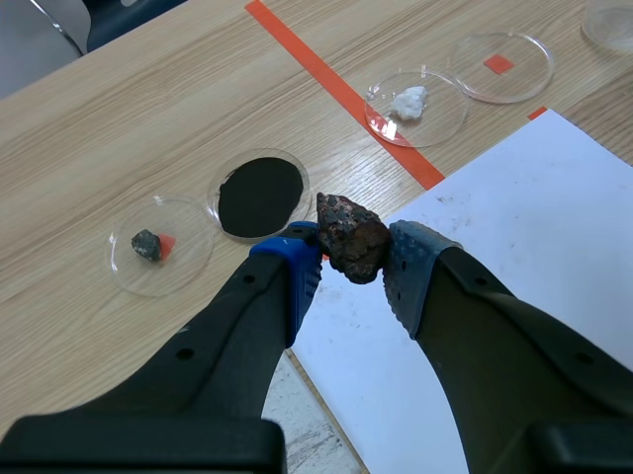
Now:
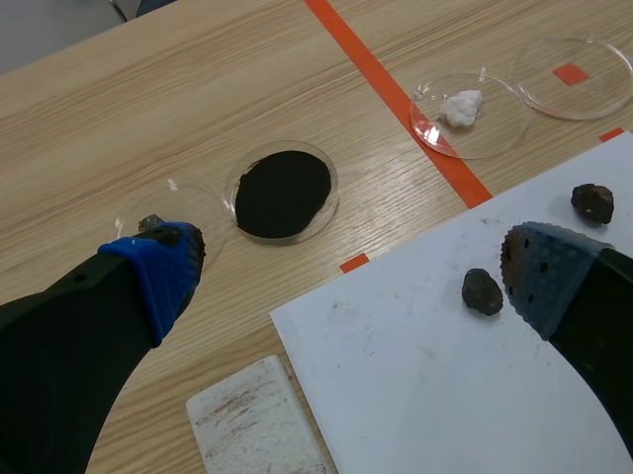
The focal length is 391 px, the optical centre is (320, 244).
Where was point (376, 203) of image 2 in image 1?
[345, 195]
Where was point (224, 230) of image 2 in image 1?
[211, 236]
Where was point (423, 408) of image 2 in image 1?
[408, 364]
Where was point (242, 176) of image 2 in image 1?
[221, 185]
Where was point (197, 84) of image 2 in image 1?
[166, 106]
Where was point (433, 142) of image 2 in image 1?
[388, 136]
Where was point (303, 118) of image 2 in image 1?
[269, 126]
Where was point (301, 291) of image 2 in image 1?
hidden
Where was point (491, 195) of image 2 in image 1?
[443, 176]
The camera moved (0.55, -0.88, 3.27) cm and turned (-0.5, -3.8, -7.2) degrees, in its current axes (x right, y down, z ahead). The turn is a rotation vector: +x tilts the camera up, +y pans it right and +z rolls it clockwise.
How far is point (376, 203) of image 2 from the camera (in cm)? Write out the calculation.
In image 1: (345, 195)
Lens distortion: small
Without the rotation = (345, 195) rotated by (0.5, 3.8, 7.2) degrees = (377, 196)
Disparity in y = 196 − 203 = -7 px, too small to triangulate
Depth by eye ≈ 28.6 cm
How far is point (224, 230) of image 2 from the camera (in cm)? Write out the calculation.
In image 1: (211, 236)
Lens distortion: small
Without the rotation = (211, 236) rotated by (0.5, 3.8, 7.2) degrees = (240, 221)
Disparity in x = 240 − 224 = 16 px
Pixels from centre = 240 − 320 = -80 px
Depth = (focal length × move right − pixels from centre × move ahead) ÷ disparity = (391 × 0.55 − (-80) × 3.27) ÷ 16 = (215.05 − (-261.6)) ÷ 16 = 476.65 ÷ 16 = 29.8 cm
